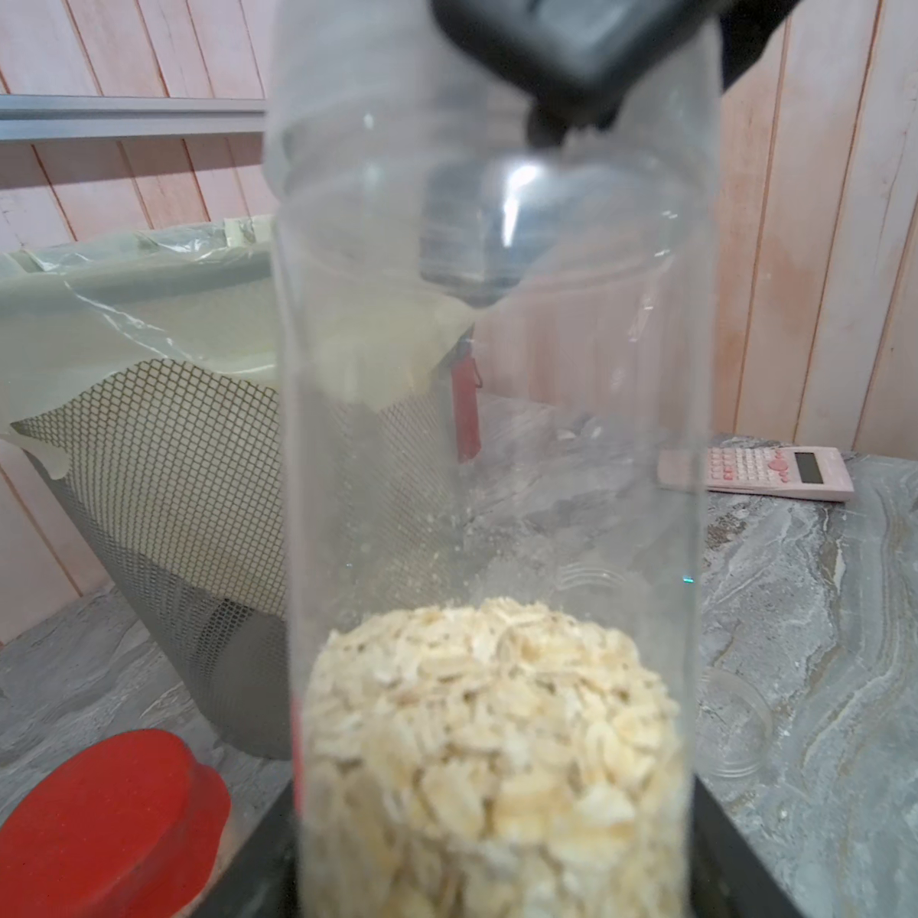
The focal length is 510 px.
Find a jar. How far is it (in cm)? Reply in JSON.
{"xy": [555, 256], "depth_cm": 6.8}
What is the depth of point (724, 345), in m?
0.659
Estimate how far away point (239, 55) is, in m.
0.587
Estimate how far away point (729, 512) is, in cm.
50.0
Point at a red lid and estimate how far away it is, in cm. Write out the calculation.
Location: (106, 843)
Opposite edges: (4, 823), (224, 823)
Apparent span = 224 - 4 = 220 px
Physical span ≈ 7.4 cm
Depth = focal length * physical span / apparent span = 510 * 7.4 / 220 = 17.2 cm
